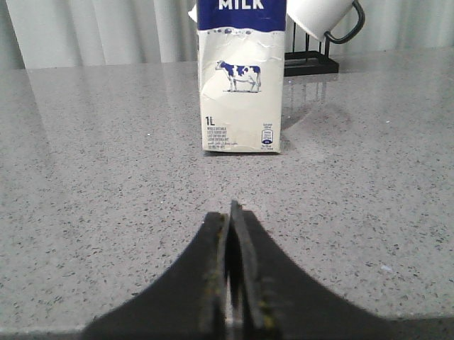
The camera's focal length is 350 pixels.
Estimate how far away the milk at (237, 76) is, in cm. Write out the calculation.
Actual span ≈ 7.2 cm
Edge pixels: (198, 76), (282, 76)
Span in pixels = 282 - 198 = 84 px
Distance = focal length * actual span / span in pixels = 350 * 7.2 / 84 = 30.0 cm
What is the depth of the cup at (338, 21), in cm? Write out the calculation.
Actual span ≈ 10.6 cm
Edge pixels: (294, 21), (364, 21)
Span in pixels = 364 - 294 = 70 px
Distance = focal length * actual span / span in pixels = 350 * 10.6 / 70 = 53.0 cm
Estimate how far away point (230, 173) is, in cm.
30.5
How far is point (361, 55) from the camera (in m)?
0.721
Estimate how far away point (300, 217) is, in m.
0.243
